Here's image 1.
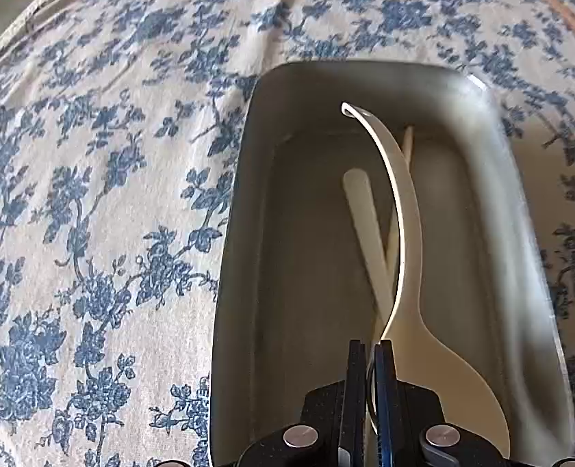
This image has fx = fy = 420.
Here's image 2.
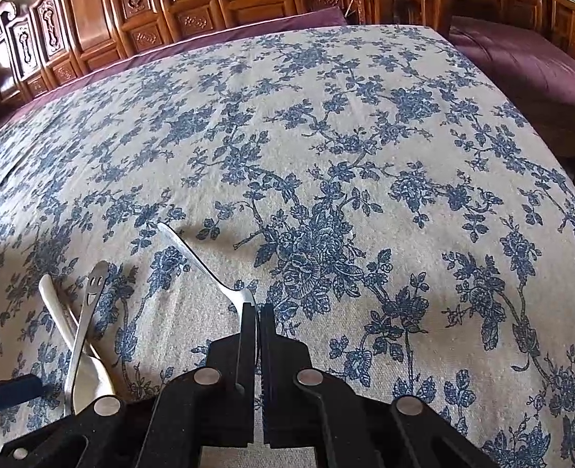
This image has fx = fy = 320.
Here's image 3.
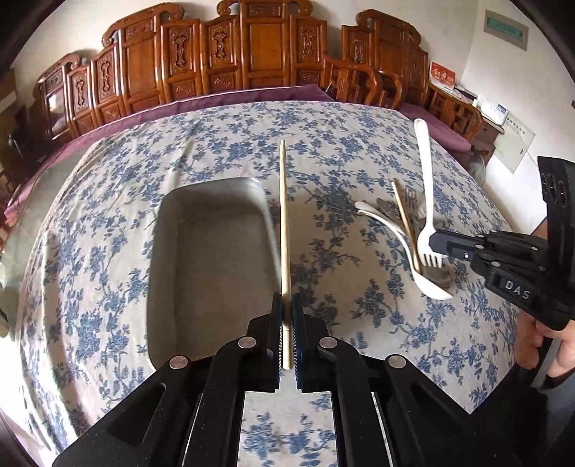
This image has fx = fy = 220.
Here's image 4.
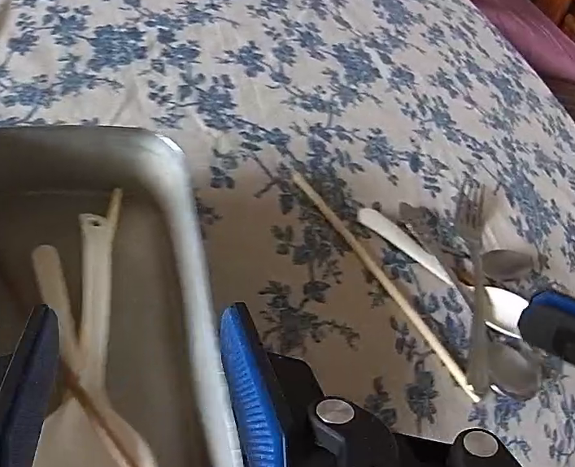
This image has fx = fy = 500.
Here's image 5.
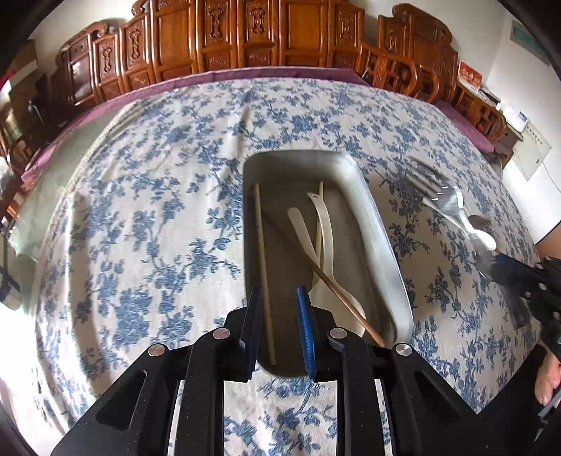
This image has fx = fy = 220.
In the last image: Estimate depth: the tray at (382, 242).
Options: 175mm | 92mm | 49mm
175mm
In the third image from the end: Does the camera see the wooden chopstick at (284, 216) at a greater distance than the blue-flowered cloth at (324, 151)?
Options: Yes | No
No
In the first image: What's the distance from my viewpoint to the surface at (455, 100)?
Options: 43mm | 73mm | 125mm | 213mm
213mm
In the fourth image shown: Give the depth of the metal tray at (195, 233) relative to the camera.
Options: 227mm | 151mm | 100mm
227mm
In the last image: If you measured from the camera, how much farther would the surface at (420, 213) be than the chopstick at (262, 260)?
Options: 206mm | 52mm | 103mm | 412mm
52mm
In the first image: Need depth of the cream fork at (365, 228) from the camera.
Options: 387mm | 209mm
209mm
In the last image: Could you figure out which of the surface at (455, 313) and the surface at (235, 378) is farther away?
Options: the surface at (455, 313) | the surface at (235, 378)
the surface at (455, 313)
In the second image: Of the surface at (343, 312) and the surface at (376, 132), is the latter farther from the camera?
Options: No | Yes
Yes
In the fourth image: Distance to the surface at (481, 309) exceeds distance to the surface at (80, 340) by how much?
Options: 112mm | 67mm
112mm
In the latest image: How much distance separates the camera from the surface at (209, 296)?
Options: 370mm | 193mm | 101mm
193mm
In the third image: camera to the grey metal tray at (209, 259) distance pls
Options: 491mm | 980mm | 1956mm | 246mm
246mm
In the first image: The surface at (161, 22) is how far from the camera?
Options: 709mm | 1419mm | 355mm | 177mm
355mm
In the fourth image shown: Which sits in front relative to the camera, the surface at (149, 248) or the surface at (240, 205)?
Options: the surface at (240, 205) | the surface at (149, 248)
the surface at (149, 248)
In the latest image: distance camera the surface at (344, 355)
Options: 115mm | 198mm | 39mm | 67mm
67mm
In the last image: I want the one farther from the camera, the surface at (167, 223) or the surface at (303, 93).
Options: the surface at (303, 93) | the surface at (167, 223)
the surface at (303, 93)
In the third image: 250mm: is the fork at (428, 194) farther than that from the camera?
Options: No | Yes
No
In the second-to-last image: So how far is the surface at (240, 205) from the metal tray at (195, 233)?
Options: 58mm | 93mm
93mm
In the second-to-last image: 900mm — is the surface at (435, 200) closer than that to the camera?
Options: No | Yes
Yes
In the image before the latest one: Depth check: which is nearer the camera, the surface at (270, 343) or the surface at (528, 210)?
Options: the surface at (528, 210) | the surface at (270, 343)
the surface at (270, 343)
